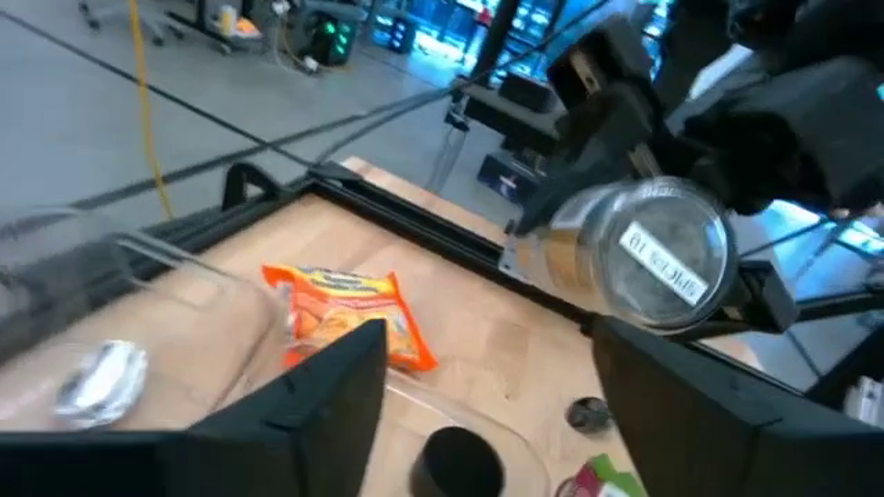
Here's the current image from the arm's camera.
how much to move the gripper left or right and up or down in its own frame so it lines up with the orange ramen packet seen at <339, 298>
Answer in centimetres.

left: 10.4 / down: 11.6

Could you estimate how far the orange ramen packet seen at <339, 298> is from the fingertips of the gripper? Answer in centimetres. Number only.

30.0

